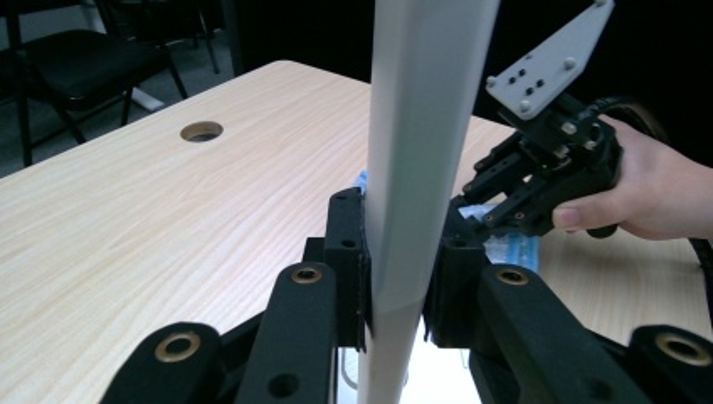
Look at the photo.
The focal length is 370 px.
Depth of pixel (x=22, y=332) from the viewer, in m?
About 0.241 metres

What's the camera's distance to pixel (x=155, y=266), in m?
About 0.288 metres

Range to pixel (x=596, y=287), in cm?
About 29.5 centimetres

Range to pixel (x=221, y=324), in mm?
About 254 millimetres

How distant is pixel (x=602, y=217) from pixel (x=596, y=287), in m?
About 0.099 metres

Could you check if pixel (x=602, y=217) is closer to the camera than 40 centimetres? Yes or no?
Yes

